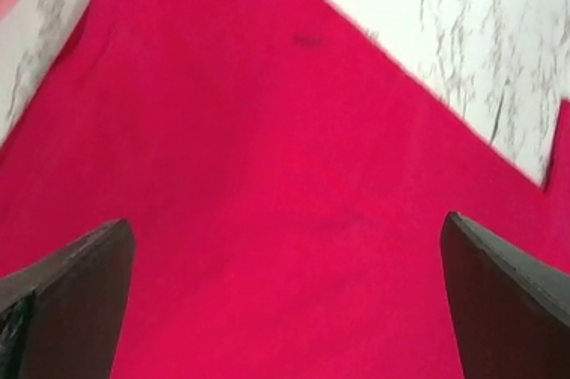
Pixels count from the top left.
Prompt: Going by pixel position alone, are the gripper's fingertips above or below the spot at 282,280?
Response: above

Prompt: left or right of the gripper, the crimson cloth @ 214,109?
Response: left

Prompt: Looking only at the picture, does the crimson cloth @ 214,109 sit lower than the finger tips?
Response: no

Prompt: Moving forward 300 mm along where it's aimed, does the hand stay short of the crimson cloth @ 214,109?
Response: no

